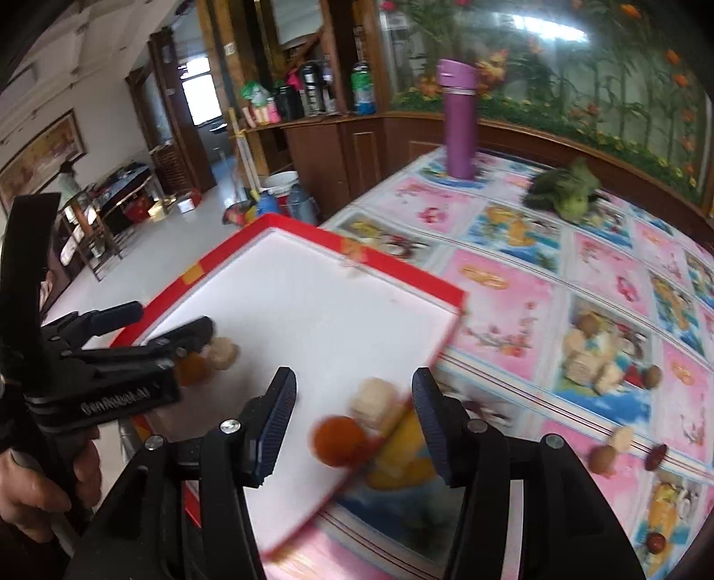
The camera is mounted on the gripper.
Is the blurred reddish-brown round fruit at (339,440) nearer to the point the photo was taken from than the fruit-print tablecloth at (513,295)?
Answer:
yes
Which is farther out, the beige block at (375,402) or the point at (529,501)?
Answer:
the beige block at (375,402)
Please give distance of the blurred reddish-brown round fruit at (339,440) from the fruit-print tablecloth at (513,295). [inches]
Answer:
~8.3 inches
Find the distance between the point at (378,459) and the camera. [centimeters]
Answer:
~16.0 centimeters
